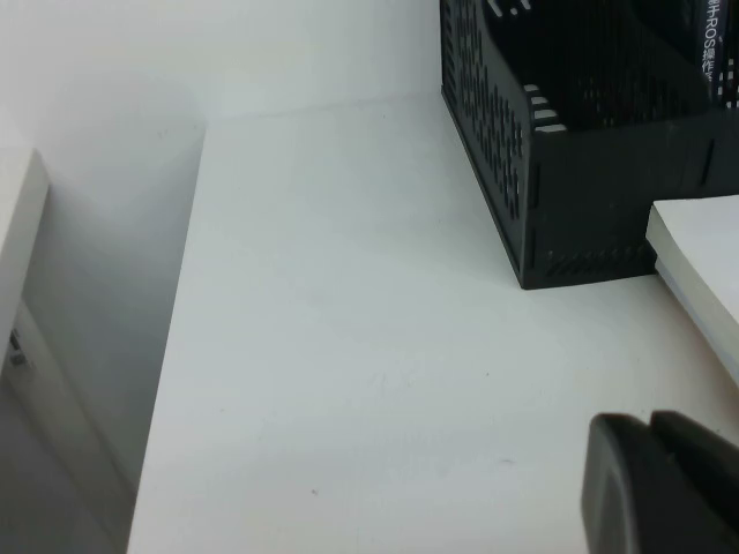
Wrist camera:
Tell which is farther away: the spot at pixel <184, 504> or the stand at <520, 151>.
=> Farther: the stand at <520, 151>
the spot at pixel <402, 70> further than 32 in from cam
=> No
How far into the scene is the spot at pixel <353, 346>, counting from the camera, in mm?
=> The spot at pixel <353, 346> sits about 363 mm away.
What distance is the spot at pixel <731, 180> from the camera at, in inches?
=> Close to 14.0 in.
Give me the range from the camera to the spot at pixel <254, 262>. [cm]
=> Approximately 42.9 cm.
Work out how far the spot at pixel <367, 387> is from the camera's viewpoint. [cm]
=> 34.0 cm from the camera.
